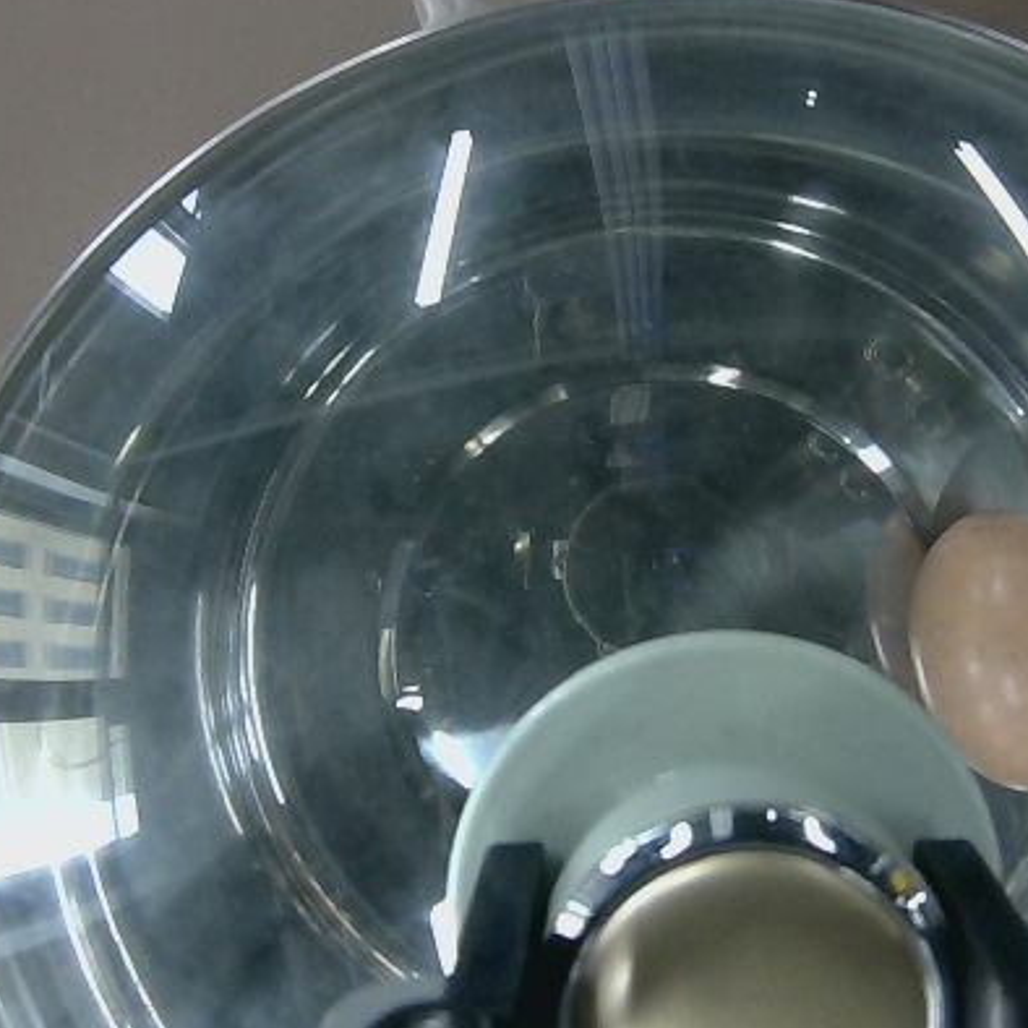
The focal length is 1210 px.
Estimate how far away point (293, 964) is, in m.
0.229
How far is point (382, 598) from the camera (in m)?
0.261
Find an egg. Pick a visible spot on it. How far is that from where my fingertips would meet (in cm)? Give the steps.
Where the fingertips would meet: pixel (728, 909), depth ≈ 16.0 cm
Egg: pixel (1016, 658), depth ≈ 24.0 cm
Forward = object depth - fingertip depth = 24.0 - 16.0 = 8.0 cm
Right of the fingertips ≈ 6.3 cm
Down from the fingertips ≈ -2.0 cm
Distance = √(forward² + right² + down²) = √(8.0² + 6.3² + (-2.0)²) = 10.4 cm
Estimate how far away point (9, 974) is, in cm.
18.5
